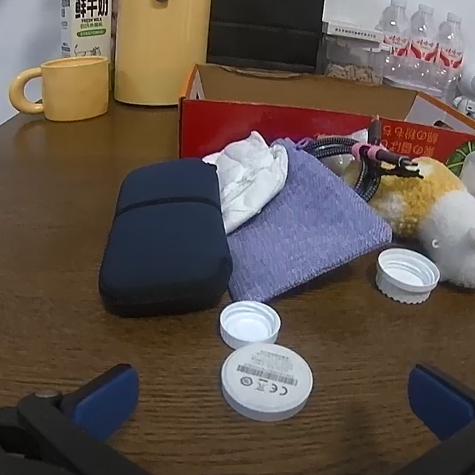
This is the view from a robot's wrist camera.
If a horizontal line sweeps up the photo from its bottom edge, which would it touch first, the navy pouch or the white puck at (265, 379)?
The white puck.
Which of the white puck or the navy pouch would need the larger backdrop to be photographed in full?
The navy pouch.
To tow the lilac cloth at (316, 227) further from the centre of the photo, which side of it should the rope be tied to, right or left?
Right.
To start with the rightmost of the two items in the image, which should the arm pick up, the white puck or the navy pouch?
The white puck.
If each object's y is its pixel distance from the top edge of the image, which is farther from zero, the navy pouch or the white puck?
The white puck.
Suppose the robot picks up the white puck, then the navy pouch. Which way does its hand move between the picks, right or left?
Left.
